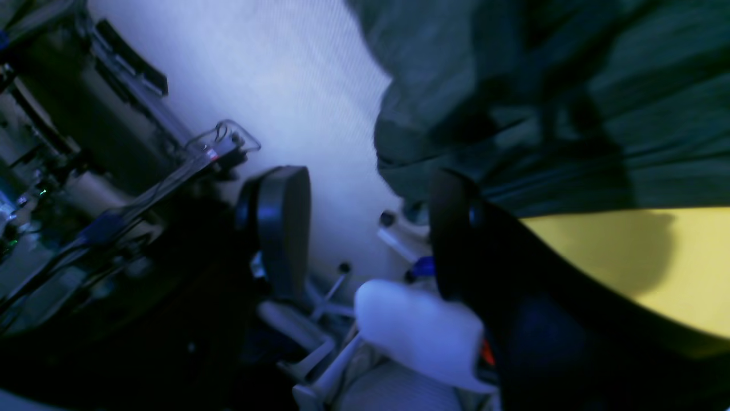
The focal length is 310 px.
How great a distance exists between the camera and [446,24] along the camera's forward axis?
11.4 cm

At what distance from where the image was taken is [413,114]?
14.1cm

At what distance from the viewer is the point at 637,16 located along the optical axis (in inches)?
3.61

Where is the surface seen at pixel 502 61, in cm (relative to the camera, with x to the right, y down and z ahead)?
(5.0, -5.2, 11.3)

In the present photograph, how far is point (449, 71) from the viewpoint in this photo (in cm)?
12.3

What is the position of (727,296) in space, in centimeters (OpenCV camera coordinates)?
(16.1, 4.0, 13.5)

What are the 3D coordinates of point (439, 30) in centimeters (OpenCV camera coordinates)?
(2.8, -6.5, 11.6)

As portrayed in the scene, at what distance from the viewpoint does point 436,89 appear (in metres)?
0.129

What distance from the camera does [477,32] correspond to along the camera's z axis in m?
0.111

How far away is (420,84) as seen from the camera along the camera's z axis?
5.18 inches

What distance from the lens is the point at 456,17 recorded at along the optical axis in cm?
11.1

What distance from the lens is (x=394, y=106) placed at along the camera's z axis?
0.476 ft
